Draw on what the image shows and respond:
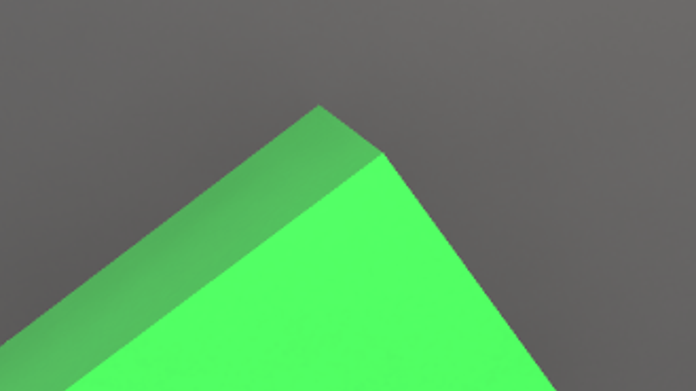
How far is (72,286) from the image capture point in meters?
0.12

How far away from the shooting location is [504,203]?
13.1cm

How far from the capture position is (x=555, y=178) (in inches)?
5.18

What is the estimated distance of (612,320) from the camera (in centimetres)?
13.7
